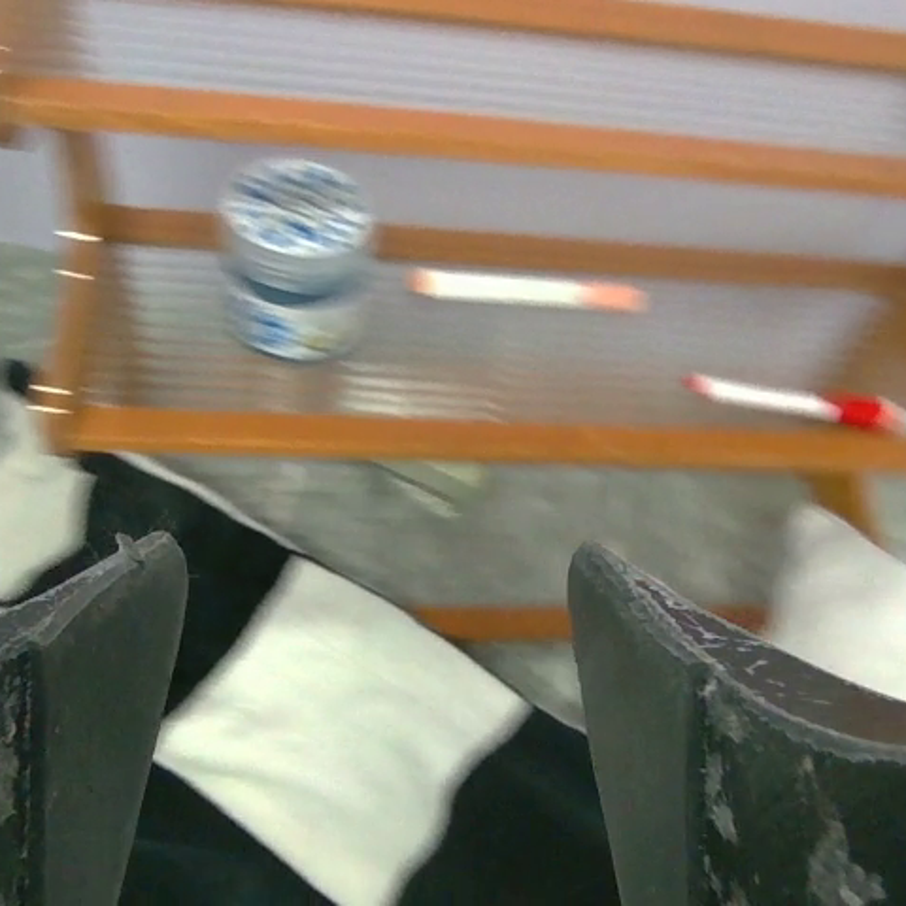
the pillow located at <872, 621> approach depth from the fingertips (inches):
4.2
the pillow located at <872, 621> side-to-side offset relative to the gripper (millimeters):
right by 229
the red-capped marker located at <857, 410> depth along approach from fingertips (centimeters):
20.2
